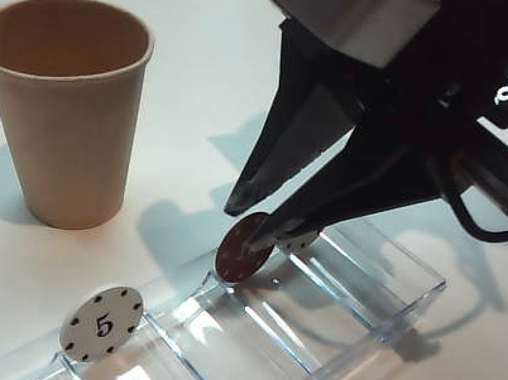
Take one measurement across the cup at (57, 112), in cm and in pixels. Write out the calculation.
Real span ≈ 6.3 cm
Endpoints: (4, 130), (140, 86)
Apparent span = √((140 − 4)² + (130 − 86)²) = 143 px
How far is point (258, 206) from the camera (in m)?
0.317
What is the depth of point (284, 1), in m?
0.163
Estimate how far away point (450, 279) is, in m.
0.302
